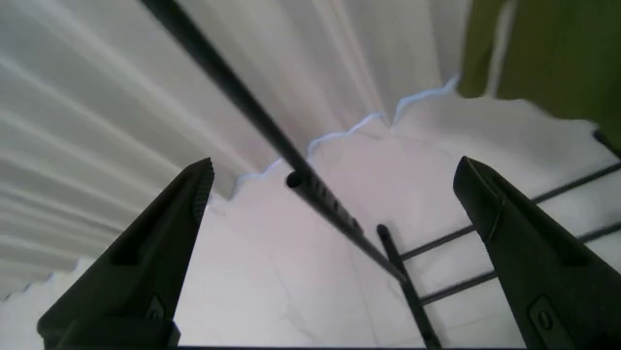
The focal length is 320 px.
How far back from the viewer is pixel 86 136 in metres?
1.040

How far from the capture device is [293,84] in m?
1.142

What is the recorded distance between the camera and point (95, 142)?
106.5 cm

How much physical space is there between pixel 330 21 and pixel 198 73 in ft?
1.426

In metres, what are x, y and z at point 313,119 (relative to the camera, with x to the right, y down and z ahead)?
(0.025, -0.234, 1.304)

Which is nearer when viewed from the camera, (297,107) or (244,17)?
(244,17)

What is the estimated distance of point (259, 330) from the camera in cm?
111.8

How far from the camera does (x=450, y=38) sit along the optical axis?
1097mm

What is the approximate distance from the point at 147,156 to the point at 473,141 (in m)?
1.189

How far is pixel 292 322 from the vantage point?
3.550 feet

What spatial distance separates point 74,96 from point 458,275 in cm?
124.8

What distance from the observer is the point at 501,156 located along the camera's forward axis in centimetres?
104.1

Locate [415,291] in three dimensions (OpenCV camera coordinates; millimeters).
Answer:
(327, 348, 954)

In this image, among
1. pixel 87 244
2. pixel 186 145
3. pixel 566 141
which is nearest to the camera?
pixel 566 141

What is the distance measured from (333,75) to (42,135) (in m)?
0.968

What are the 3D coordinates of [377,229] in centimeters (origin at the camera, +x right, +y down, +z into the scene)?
(23.7, 18.2, 107.2)

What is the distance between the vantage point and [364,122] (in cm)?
134.9

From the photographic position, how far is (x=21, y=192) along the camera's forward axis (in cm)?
115.3

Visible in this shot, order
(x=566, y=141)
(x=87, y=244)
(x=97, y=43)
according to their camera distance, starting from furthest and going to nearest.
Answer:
(x=87, y=244), (x=566, y=141), (x=97, y=43)

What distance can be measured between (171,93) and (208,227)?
650 mm

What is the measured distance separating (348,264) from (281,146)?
820mm

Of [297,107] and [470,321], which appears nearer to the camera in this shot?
[470,321]
